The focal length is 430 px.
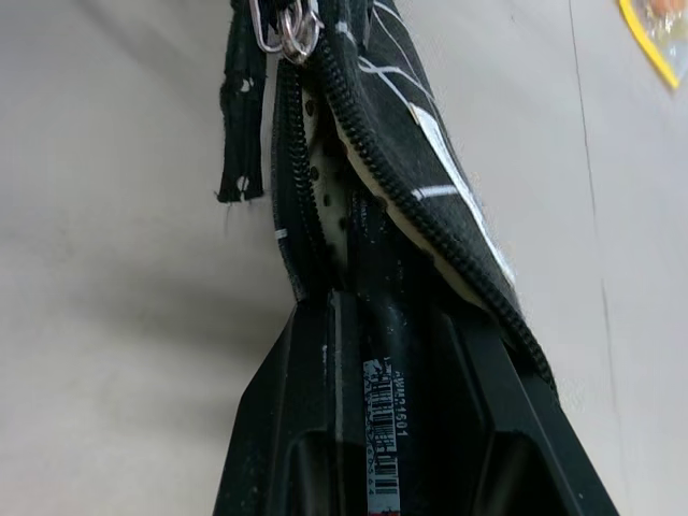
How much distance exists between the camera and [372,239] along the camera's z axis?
0.085 metres

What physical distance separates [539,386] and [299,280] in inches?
1.97

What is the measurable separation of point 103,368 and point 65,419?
18mm

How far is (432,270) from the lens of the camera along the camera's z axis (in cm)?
7.7

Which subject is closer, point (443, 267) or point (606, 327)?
point (443, 267)

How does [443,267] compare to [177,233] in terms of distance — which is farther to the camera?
[177,233]

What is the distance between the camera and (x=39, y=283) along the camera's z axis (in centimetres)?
13.2

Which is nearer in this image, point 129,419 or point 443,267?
point 443,267

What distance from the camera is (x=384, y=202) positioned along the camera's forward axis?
0.076 meters

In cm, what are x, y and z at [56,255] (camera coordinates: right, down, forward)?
(-9.2, -0.1, 13.6)

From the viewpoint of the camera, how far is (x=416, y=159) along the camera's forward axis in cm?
8.1

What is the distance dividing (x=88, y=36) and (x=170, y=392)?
5.28 inches

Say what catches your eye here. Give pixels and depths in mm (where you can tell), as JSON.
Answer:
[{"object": "zipper pull ring", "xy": [285, 28]}, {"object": "red marker", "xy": [380, 431], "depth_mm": 68}]

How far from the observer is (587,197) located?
300 millimetres

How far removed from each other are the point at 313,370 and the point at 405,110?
57mm

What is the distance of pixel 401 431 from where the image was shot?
0.068m

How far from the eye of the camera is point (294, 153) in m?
0.084

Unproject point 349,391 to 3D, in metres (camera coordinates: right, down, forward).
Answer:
(0.002, 0.020, 0.062)
